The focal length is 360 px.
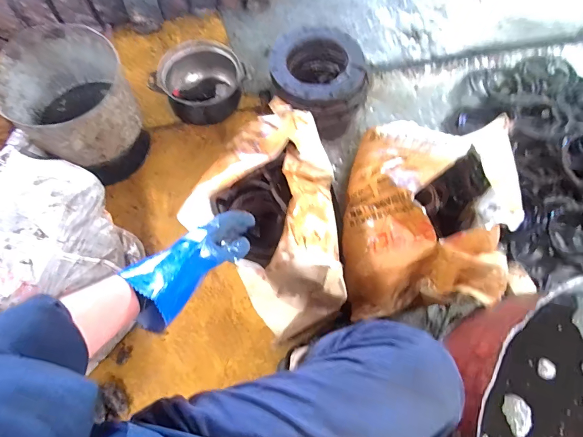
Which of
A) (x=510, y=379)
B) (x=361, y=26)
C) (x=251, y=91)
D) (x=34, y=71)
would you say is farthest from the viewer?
(x=361, y=26)

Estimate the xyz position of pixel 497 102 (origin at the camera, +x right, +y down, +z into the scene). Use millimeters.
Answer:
(580, -329, 1048)

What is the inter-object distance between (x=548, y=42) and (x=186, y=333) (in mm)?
1348

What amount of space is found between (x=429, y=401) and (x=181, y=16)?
1.16 m

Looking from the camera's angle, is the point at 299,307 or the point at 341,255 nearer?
the point at 299,307

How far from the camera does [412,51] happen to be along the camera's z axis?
1153 mm

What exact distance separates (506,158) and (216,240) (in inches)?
27.69

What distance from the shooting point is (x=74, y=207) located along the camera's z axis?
741 millimetres

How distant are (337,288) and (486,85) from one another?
2.677ft

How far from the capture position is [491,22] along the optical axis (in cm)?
123.0

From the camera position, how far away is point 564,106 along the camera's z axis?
3.342ft

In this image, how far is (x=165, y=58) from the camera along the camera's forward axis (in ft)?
2.96

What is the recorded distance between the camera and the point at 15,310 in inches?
12.78

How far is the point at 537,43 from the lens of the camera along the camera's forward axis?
3.722 ft

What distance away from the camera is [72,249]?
72.8cm

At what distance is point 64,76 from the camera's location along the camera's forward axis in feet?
2.68

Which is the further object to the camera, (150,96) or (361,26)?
(361,26)

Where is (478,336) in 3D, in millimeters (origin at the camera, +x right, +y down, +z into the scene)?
(289, 184, 572)

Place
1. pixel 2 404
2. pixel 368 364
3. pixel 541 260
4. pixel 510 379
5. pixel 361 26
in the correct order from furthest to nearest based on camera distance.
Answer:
pixel 361 26 → pixel 541 260 → pixel 510 379 → pixel 368 364 → pixel 2 404

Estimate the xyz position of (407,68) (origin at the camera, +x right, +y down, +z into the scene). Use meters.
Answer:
(0.339, -0.439, 1.067)

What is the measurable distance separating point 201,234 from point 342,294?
30.9 cm

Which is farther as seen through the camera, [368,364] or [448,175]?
[448,175]

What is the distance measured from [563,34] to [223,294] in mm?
1307
